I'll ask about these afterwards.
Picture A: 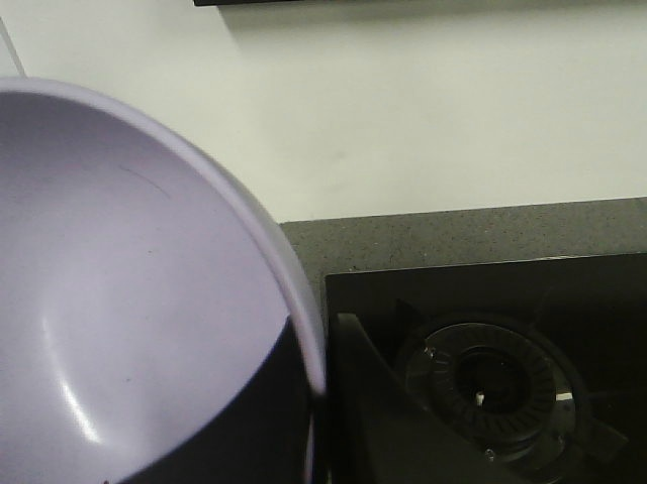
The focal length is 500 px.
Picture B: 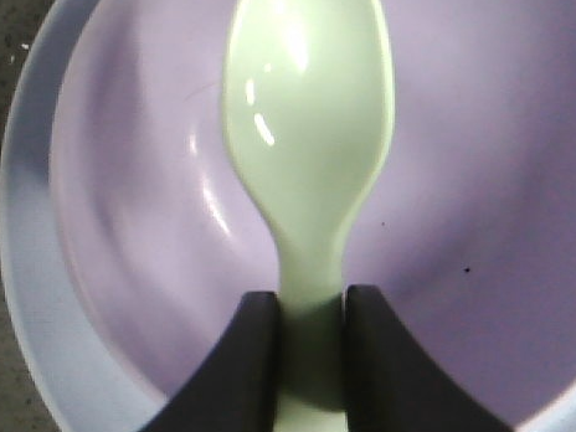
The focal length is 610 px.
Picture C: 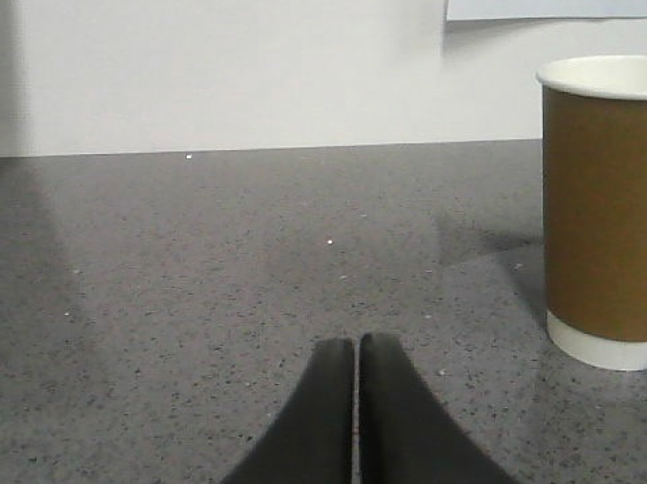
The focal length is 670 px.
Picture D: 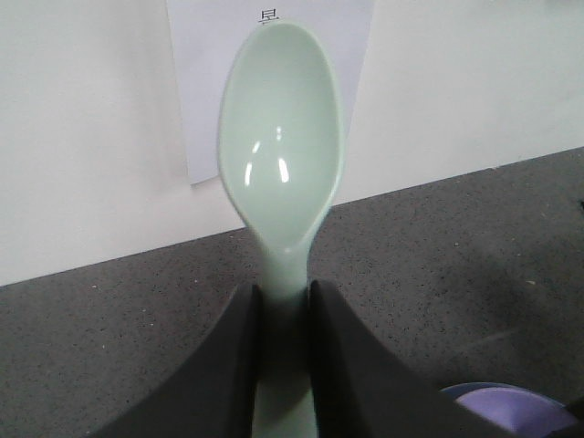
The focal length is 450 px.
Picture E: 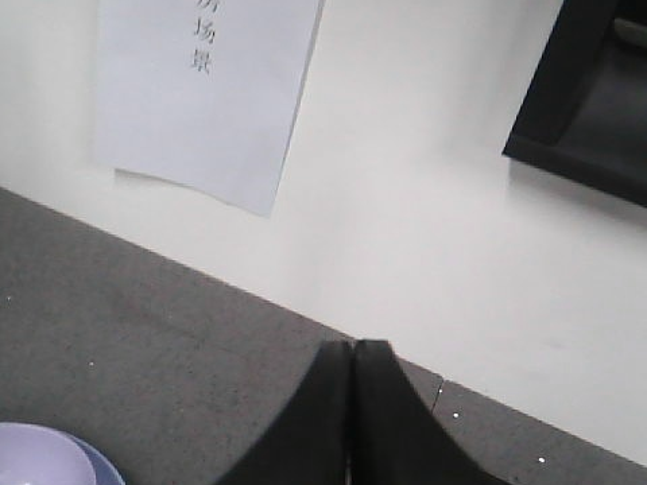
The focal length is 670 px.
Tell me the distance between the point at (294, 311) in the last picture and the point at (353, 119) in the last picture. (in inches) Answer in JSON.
{"value_in": 9.9}
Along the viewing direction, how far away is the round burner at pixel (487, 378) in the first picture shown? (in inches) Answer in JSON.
{"value_in": 17.7}
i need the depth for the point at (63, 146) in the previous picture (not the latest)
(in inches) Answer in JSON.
{"value_in": 17.0}
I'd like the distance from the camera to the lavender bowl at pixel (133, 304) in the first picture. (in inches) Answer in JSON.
{"value_in": 5.8}
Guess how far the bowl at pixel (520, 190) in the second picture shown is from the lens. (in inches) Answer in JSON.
{"value_in": 6.3}
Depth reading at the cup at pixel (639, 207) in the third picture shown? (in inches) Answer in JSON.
{"value_in": 10.4}
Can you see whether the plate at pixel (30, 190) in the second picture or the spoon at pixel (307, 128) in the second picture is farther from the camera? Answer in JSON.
{"value": "plate"}
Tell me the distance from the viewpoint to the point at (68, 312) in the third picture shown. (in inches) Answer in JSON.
{"value_in": 13.8}
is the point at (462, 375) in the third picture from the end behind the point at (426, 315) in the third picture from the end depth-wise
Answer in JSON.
{"value": false}
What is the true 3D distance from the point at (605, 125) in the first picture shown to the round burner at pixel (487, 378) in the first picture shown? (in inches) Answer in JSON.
{"value_in": 13.4}
